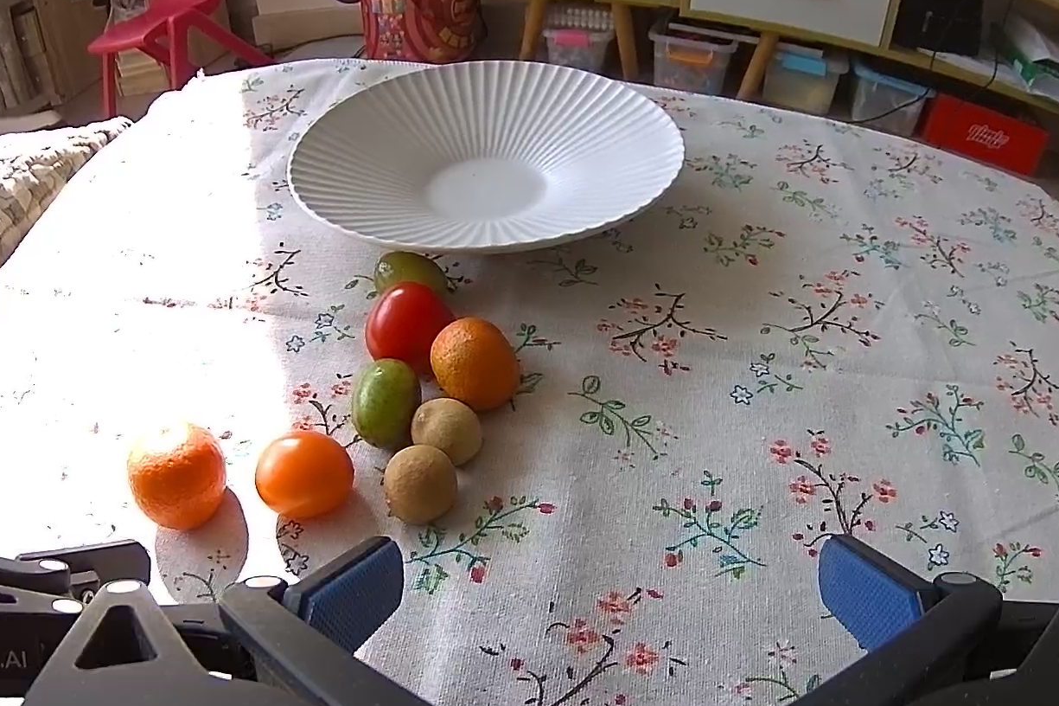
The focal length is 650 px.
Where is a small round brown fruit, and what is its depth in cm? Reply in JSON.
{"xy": [421, 480], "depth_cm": 20.6}
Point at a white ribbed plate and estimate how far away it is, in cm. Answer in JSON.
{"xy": [478, 156], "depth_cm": 36.8}
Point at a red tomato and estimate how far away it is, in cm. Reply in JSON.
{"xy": [305, 472], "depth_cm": 20.3}
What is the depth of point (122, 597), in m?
0.068
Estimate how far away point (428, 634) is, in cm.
18.9
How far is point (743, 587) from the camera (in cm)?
20.9
